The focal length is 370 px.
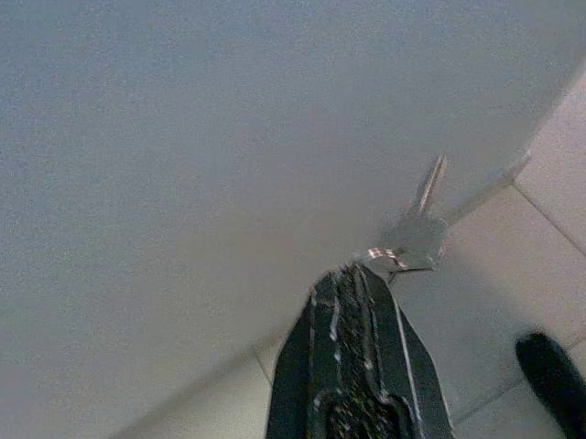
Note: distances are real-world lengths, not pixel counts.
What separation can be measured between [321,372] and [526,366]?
2.141 ft

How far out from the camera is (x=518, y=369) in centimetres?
58.5

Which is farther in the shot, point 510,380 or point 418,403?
point 510,380

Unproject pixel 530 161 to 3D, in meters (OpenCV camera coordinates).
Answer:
(0.432, -0.109, 0.676)

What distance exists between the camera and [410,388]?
0.065 m

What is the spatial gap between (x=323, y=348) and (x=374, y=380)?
1.1cm

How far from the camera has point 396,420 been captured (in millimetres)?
67

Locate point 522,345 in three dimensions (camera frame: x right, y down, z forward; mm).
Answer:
(366, 201, 593)

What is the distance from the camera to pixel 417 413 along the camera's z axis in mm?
67

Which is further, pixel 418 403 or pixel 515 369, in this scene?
pixel 515 369

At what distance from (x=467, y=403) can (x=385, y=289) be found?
61.7 centimetres

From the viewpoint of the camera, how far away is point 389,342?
7.3 cm

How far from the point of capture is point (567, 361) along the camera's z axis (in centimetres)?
56.9

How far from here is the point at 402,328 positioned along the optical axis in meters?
0.077

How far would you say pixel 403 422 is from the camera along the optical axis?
6.6cm
